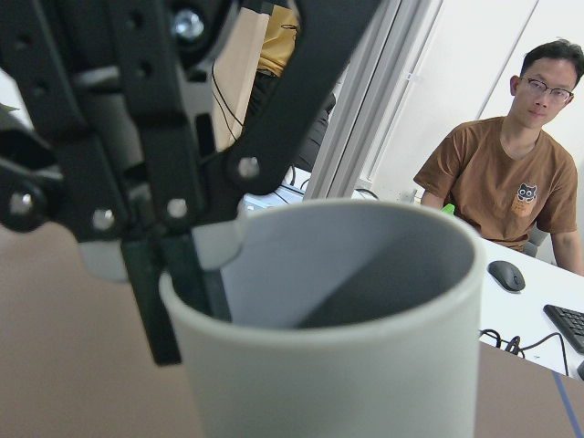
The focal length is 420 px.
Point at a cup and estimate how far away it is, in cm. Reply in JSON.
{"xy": [349, 341], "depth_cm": 8.2}
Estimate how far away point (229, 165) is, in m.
0.107
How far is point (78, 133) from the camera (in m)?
0.106
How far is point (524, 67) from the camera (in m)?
1.405
